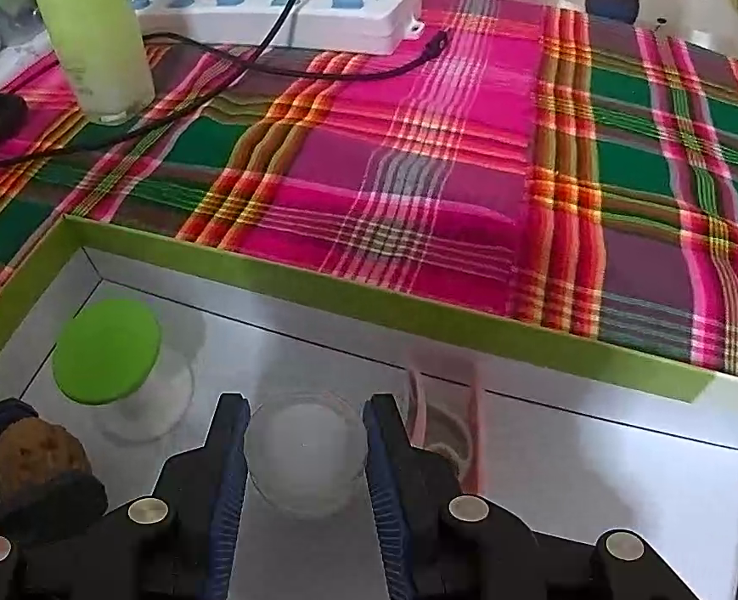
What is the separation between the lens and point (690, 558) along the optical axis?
11.3cm

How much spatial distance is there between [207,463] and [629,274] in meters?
0.153

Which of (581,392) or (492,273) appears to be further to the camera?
(492,273)

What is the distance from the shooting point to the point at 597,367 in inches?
4.87

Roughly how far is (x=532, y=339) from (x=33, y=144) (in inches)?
11.06

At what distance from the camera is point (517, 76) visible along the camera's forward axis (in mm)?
256

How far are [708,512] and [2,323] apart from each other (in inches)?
8.98

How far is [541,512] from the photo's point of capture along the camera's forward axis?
126 mm

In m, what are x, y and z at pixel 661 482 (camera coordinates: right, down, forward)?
(0.085, 0.052, 0.127)

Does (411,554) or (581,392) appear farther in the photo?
(581,392)

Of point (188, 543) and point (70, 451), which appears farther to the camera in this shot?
point (70, 451)

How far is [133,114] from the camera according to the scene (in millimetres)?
255

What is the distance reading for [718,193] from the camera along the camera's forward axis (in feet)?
0.656

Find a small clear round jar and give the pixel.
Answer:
(304,453)

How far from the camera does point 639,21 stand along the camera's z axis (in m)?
0.315

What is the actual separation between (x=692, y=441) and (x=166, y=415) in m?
0.160

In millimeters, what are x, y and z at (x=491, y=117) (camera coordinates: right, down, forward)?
(60, -85, 234)

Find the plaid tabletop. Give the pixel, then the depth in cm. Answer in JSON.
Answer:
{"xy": [389, 184], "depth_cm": 20.3}

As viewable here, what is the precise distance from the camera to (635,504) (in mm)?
124

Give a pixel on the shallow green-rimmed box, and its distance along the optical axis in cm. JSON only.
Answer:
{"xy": [628, 368], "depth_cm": 12.0}
